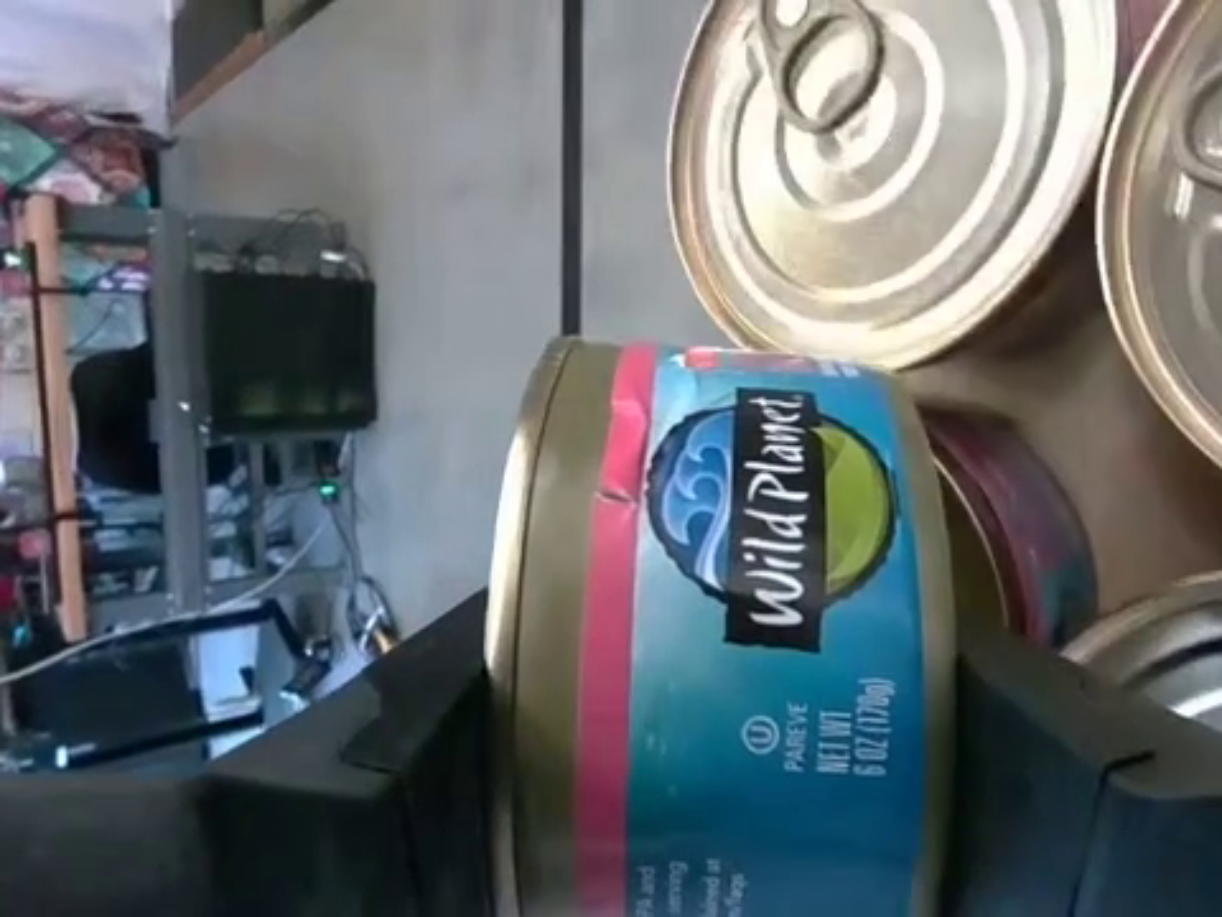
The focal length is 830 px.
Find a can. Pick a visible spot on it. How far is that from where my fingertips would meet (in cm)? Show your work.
Where the fingertips would meet: pixel (708, 610), depth ≈ 11.0 cm
Can: pixel (719, 635), depth ≈ 7.7 cm
Ahead = object depth - fingertip depth = 7.7 - 11.0 = -3.3 cm
Right of the fingertips ≈ -0.2 cm
Down from the fingertips ≈ -0.3 cm
Total distance = sqrt(ahead^2 + right^2 + down^2) = sqrt((-3.3)^2 + (-0.2)^2 + (-0.3)^2) = 3.3 cm
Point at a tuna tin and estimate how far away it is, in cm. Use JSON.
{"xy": [1024, 574], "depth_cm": 13.9}
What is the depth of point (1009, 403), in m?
0.170
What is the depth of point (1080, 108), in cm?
11.4
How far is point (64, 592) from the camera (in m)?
2.402
